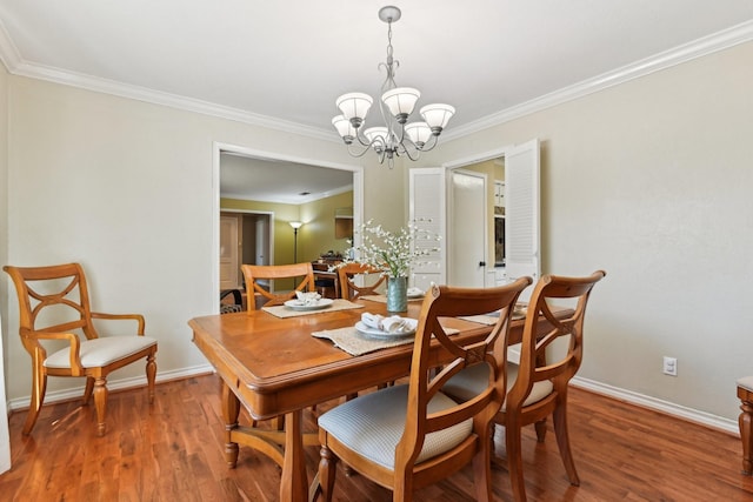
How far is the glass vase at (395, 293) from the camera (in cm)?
187.9
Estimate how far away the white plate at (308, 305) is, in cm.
196.8
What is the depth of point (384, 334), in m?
1.336
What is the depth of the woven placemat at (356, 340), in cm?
129.8
